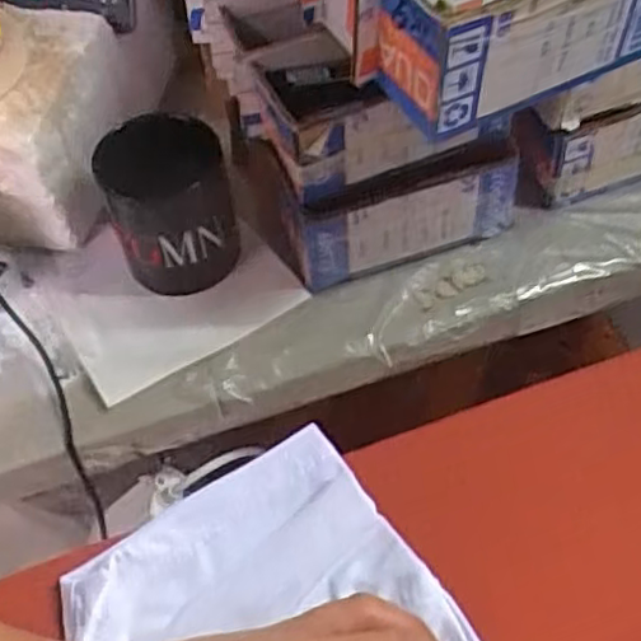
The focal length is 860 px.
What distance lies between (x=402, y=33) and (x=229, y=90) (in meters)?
0.221

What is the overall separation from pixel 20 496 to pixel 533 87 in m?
0.398

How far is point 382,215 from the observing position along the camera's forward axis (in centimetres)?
55.7

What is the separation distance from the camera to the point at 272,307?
59.2cm

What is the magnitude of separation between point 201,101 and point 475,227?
0.936 feet

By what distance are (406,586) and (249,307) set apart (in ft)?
0.954

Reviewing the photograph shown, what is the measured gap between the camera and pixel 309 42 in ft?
1.696

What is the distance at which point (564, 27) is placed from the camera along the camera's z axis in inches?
16.68

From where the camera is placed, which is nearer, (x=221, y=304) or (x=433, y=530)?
(x=433, y=530)

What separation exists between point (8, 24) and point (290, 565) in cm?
44.6

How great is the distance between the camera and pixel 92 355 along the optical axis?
1.892 ft

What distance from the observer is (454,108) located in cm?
43.0

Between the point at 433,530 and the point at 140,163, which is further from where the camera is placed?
the point at 140,163

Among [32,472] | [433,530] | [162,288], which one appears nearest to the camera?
[433,530]

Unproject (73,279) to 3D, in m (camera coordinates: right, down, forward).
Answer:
(-0.176, -0.030, 0.623)

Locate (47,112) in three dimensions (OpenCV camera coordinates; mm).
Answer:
(-174, -133, 555)

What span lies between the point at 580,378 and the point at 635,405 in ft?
0.097

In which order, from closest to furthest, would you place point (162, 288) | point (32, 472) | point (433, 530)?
1. point (433, 530)
2. point (32, 472)
3. point (162, 288)

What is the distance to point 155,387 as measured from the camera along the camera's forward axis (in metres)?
0.554

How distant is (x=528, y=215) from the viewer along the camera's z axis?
24.67 inches

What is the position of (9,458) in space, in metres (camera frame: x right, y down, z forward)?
(-0.189, 0.084, 0.538)

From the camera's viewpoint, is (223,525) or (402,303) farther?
(402,303)

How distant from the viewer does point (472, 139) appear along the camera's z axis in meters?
0.562
